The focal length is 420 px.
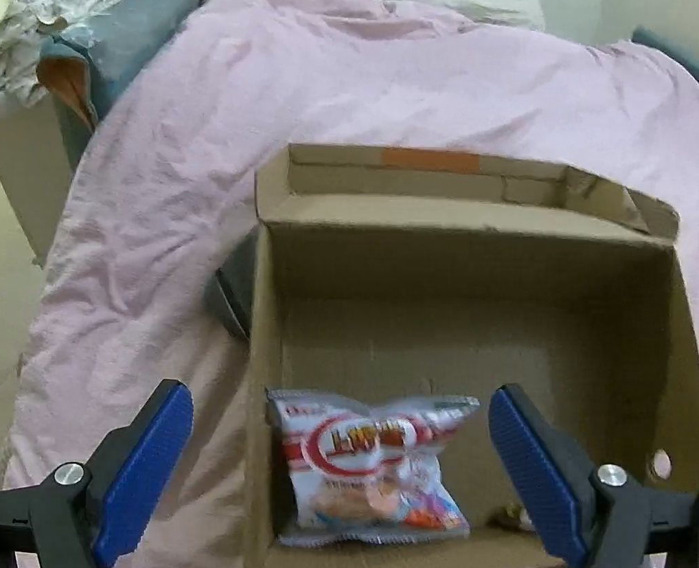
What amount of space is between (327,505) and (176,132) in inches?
15.36

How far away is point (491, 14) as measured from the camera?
1.160 metres

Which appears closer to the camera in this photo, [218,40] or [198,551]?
[198,551]

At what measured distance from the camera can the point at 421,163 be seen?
0.384 metres

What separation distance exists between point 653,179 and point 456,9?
3.116 feet

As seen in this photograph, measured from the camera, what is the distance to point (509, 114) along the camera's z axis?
620 millimetres

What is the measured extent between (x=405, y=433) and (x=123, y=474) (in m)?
0.168

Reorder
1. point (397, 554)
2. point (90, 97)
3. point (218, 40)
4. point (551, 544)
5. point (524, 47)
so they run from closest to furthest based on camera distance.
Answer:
point (551, 544) → point (397, 554) → point (90, 97) → point (218, 40) → point (524, 47)

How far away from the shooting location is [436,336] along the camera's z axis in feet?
0.999

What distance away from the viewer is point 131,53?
38.9 centimetres

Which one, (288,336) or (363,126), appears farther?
(363,126)

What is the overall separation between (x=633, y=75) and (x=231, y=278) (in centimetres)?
112.3

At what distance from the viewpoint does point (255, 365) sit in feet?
0.628

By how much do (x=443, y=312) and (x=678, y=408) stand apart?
0.194 metres

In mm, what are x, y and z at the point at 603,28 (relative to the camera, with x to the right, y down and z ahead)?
(1091, -1075, 1320)

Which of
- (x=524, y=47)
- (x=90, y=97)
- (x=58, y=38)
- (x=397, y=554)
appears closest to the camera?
(x=397, y=554)

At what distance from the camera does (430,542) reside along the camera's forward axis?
22.1 centimetres

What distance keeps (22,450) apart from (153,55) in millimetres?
463

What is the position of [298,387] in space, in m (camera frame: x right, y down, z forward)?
(-0.035, 0.071, 0.285)

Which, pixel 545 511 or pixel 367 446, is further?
pixel 367 446

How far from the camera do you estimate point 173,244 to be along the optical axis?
38.2cm

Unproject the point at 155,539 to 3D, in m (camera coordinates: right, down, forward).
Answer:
(-0.122, 0.164, 0.213)

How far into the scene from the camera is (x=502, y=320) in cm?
31.3
